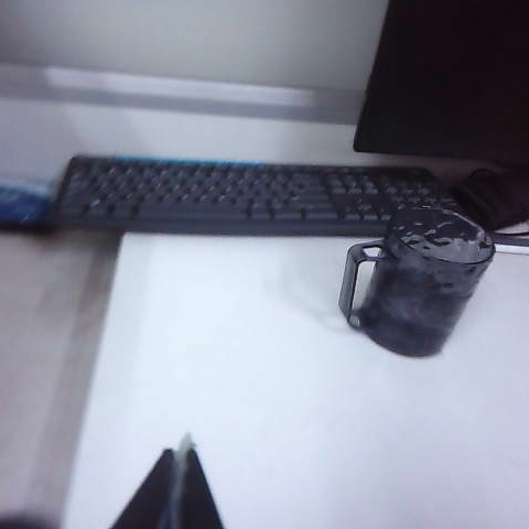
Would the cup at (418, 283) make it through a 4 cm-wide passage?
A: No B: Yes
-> A
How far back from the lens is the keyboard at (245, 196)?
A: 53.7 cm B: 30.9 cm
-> A
